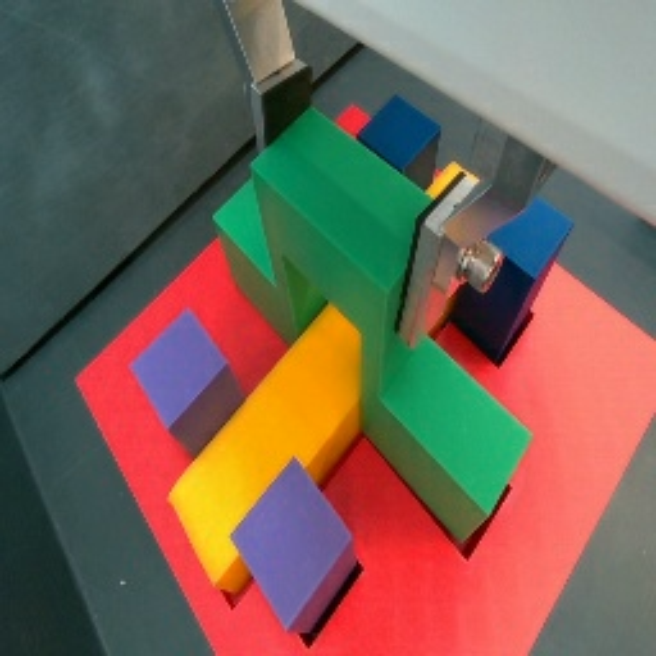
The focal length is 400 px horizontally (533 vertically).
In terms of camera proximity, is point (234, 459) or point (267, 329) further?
point (267, 329)

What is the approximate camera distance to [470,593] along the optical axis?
0.557 feet

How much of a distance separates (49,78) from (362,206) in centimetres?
28.4

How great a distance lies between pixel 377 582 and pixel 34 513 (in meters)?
0.216

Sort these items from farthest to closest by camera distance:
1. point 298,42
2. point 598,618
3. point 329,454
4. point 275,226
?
point 298,42 > point 598,618 > point 329,454 > point 275,226

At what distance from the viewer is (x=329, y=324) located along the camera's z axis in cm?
19.4

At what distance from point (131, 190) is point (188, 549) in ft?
0.755

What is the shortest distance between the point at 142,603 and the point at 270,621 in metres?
0.103

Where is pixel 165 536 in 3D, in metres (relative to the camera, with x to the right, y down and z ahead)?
(-0.074, 0.074, 0.190)

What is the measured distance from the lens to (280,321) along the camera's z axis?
0.718ft

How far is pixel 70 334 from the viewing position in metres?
0.309

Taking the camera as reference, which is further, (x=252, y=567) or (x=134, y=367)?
(x=134, y=367)

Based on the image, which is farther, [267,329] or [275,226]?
[267,329]

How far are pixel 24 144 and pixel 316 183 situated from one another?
265mm

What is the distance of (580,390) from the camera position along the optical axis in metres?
0.198

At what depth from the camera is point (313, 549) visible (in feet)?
0.432

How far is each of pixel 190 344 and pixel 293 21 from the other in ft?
0.979

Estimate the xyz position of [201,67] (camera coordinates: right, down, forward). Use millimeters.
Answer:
(-100, -167, 336)

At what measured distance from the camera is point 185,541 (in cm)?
18.8

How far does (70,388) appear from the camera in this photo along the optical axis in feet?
0.955

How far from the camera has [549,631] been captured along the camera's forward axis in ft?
0.675

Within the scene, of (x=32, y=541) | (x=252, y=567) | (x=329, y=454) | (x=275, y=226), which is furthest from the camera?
(x=32, y=541)

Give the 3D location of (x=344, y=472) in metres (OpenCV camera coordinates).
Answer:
(0.012, 0.052, 0.194)
